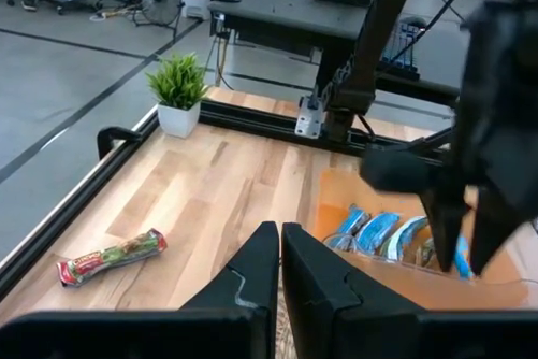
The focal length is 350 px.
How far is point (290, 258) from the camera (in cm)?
8.5
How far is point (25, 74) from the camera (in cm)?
256.4
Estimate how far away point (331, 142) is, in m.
0.713
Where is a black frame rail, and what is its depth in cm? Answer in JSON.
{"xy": [250, 120], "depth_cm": 75.6}
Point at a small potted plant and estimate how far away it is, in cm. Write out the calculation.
Pixel: (176, 82)
Opposite edges: (171, 58), (192, 130)
Size in pixels = sqrt((192 - 171)**2 + (130 - 58)**2) = 75 px
Physical size ~ 14.4 cm
Depth = focal length * physical size / size in pixels = 350 * 14.4 / 75 = 67.2 cm
